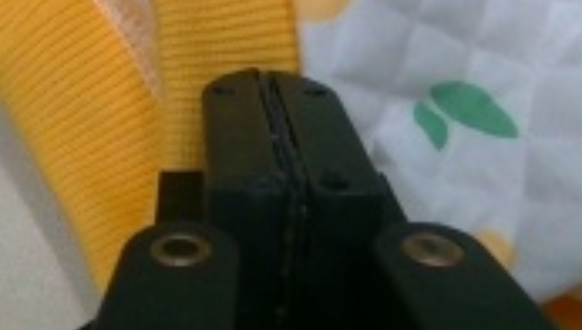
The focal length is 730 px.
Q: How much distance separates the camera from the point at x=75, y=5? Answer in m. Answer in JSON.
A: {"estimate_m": 0.096}
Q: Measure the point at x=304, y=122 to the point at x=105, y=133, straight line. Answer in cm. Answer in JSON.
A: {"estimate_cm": 2.8}
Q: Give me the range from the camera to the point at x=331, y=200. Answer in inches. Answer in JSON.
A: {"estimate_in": 2.9}
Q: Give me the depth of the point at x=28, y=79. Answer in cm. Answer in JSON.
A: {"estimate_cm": 9.4}
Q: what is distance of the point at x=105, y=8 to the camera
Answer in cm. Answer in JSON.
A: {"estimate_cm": 9.6}
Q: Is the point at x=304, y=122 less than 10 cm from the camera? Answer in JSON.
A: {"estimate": true}
